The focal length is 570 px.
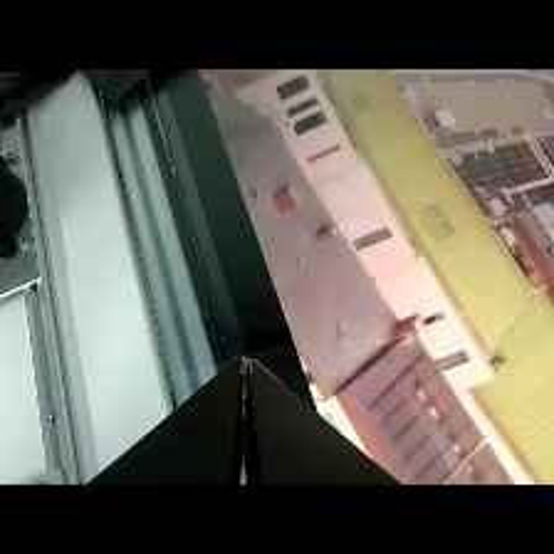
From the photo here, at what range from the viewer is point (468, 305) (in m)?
0.379

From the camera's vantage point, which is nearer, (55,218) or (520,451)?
(520,451)

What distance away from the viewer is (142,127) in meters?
0.546

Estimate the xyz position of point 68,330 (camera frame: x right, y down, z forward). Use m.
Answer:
(-0.145, 0.019, 0.479)

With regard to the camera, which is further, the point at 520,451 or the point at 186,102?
the point at 186,102

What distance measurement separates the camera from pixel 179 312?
0.454 meters

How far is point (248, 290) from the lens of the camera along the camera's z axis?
17.33 inches

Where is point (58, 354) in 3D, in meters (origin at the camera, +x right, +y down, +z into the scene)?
(-0.151, 0.039, 0.471)

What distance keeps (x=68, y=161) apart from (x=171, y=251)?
0.166 metres

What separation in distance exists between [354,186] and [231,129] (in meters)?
0.135

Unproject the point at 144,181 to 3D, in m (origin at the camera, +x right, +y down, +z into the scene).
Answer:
(-0.087, -0.115, 0.518)

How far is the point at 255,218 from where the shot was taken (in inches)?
18.19

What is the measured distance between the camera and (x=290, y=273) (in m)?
0.432

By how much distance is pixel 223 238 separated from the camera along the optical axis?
467mm

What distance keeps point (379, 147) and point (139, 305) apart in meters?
0.231

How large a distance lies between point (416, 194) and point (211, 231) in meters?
0.165

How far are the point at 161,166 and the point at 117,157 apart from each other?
0.052m

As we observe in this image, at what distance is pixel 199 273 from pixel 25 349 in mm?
164

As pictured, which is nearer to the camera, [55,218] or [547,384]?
[547,384]

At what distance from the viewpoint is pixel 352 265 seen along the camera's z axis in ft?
1.368

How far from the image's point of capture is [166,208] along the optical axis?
49.8 centimetres
